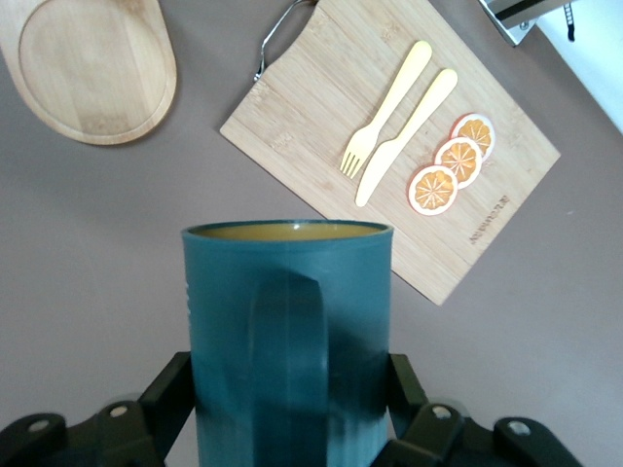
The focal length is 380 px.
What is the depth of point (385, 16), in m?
0.376
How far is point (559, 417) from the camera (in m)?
0.579
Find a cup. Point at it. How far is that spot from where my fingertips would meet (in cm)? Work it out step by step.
Where the fingertips would meet: at (290, 380), depth ≈ 16.4 cm
Cup: at (288, 296), depth ≈ 9.9 cm
Ahead = object depth - fingertip depth = 9.9 - 16.4 = -6.5 cm
Right of the fingertips ≈ 0.4 cm
Down from the fingertips ≈ -4.7 cm
Total distance = sqrt(ahead^2 + right^2 + down^2) = sqrt((-6.5)^2 + 0.4^2 + (-4.7)^2) = 8.0 cm
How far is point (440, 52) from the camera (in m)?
0.395
